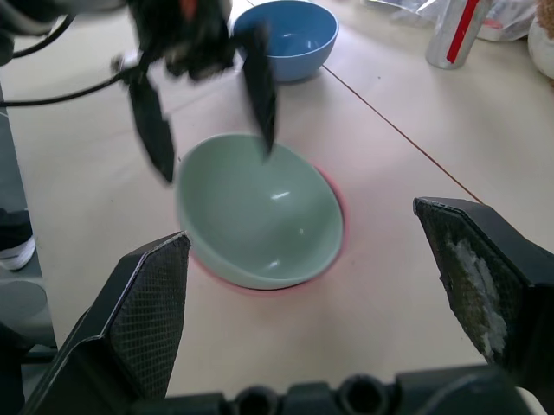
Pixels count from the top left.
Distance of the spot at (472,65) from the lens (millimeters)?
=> 463
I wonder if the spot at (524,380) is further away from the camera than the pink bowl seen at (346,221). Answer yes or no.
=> no
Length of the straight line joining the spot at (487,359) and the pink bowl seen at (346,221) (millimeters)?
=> 243
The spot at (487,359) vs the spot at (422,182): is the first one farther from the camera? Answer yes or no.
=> no
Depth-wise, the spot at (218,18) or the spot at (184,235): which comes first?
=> spot at (184,235)
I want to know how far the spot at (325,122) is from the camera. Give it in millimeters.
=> 398
